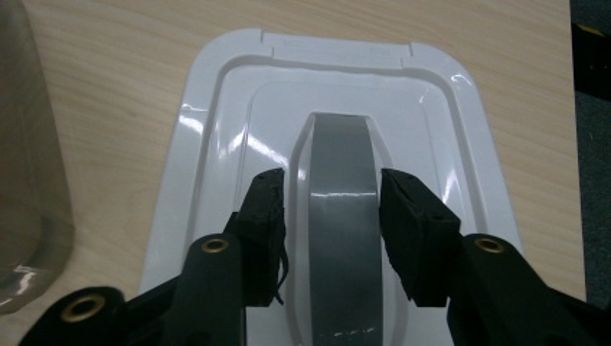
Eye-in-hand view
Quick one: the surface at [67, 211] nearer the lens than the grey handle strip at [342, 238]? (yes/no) No.
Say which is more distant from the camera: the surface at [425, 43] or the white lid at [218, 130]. The surface at [425, 43].
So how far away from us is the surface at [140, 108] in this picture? 17.1 cm.
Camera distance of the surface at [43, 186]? 14.8 cm.
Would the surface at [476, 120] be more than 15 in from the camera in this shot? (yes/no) No.
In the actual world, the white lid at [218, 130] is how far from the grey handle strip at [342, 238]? 10.6 cm.
